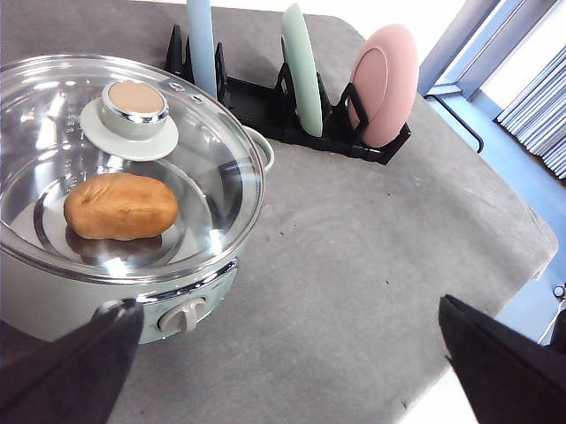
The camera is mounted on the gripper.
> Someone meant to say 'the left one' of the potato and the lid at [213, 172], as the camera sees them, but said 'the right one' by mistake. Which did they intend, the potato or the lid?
the potato
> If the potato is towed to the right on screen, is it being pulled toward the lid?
yes
